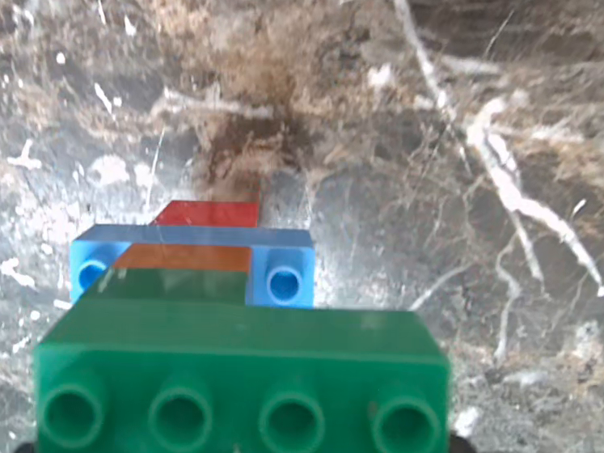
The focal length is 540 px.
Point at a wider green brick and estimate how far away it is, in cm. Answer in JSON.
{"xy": [241, 429], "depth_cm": 8.2}
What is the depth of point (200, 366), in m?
0.082
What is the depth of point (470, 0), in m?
0.188
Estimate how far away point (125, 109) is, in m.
0.210
